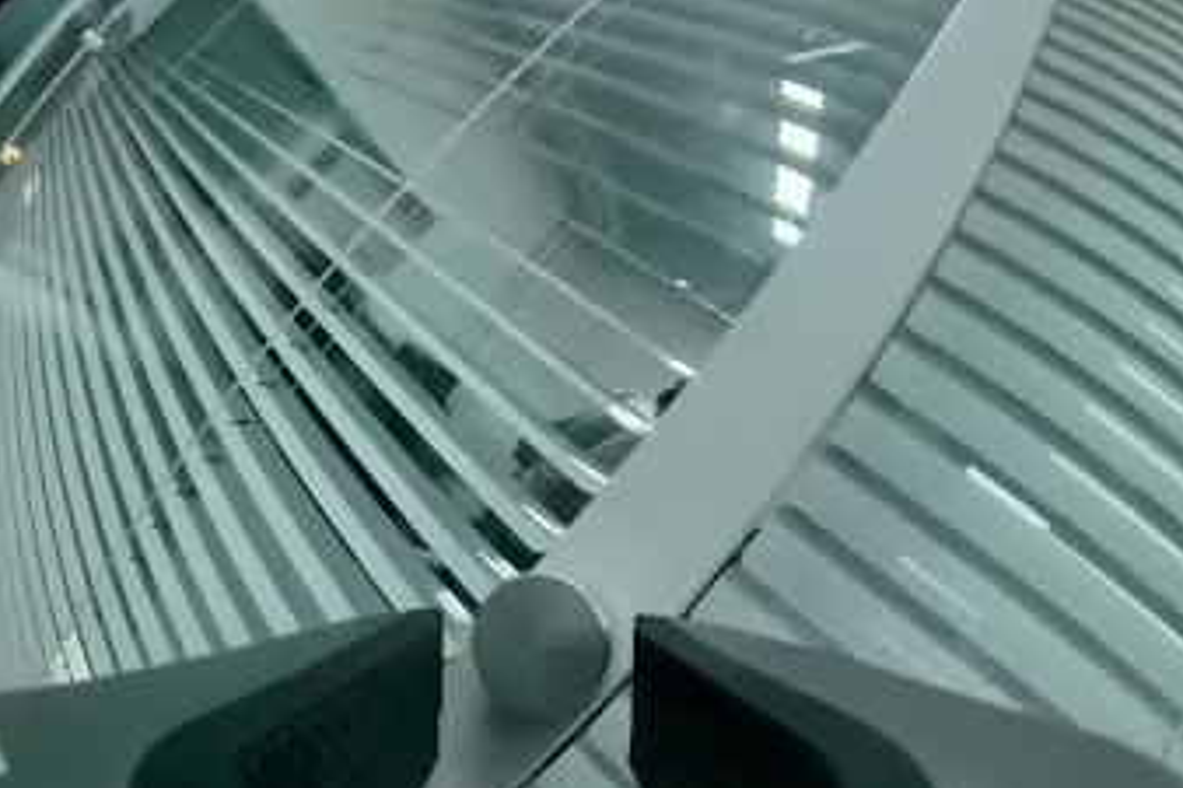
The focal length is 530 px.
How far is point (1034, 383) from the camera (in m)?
0.12
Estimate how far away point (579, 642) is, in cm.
10.5
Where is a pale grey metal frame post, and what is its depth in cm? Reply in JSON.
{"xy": [666, 523], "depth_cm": 11.9}
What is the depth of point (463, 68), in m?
0.26
